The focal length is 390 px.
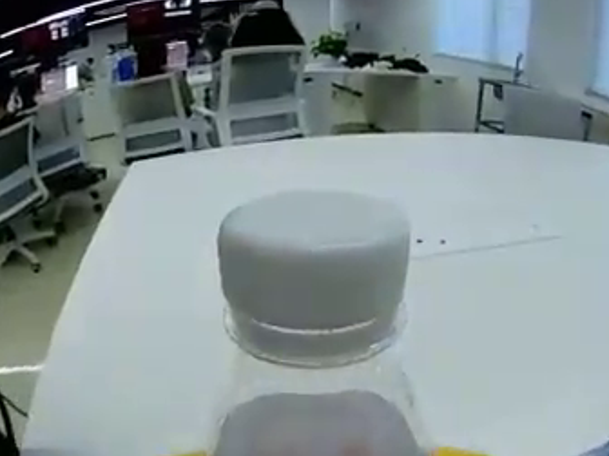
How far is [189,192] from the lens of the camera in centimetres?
69.3

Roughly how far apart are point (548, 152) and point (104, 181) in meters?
3.159

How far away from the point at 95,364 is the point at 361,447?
348 millimetres

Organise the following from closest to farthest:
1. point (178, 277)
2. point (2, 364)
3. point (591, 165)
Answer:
point (178, 277) → point (591, 165) → point (2, 364)

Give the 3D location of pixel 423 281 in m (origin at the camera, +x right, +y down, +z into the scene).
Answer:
(0.139, 0.061, 0.432)

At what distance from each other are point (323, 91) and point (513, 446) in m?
3.214

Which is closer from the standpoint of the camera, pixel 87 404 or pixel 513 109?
pixel 87 404

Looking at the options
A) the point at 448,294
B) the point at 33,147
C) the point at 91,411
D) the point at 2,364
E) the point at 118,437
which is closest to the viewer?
the point at 118,437

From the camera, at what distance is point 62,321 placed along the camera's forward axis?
1.247 ft

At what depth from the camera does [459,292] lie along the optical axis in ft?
1.349

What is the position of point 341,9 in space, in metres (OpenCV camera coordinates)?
(0.582, -3.811, 5.856)

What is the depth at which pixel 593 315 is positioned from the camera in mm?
360

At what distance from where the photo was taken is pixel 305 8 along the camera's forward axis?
5437 millimetres

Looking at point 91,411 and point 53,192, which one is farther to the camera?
point 53,192

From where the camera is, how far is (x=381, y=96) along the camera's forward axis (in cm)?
364.1

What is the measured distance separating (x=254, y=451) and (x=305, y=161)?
30.46 inches

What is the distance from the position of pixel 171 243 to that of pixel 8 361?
137.7 cm

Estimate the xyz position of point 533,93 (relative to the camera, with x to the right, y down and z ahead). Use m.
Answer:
(0.968, -0.623, 1.376)

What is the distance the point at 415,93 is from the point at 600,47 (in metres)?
1.677

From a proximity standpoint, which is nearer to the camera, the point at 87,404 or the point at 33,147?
the point at 87,404

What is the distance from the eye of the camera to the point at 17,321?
1434 mm

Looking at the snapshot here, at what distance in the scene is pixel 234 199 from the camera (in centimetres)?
65.2

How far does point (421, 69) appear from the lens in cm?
326.2
